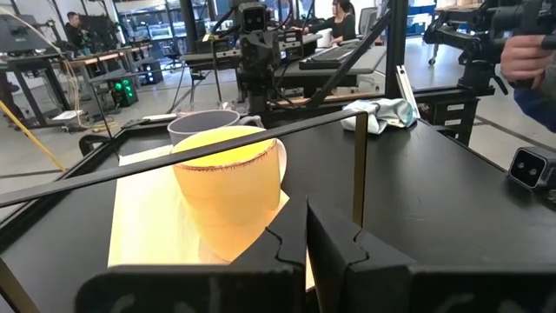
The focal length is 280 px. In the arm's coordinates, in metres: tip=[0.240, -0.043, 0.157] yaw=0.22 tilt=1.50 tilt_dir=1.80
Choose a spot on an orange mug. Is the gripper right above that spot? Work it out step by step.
Orange mug: pixel (228, 188)
Where the gripper would land: below the picture
Offset right in the picture ~ -0.052 m
Offset up in the picture ~ 0.085 m
Picture right, in the arm's axes = (cos(yaw), sin(yaw)) = (cos(0.22), sin(0.22)) = (0.976, 0.218)
Picture up, in the arm's axes = (-sin(yaw), cos(yaw)) = (-0.218, 0.976)
Move = offset right * picture right + offset up * picture up = -0.052 * (0.976, 0.218) + 0.085 * (-0.218, 0.976) = (-0.069, 0.072) m
Goal = tip + move = (0.240, -0.043) + (-0.069, 0.072) = (0.171, 0.029) m
Distance to move = sqrt((-0.069)**2 + 0.072**2) = 0.100 m
Lined up (within 0.02 m)? 0.100 >= 0.02, so no
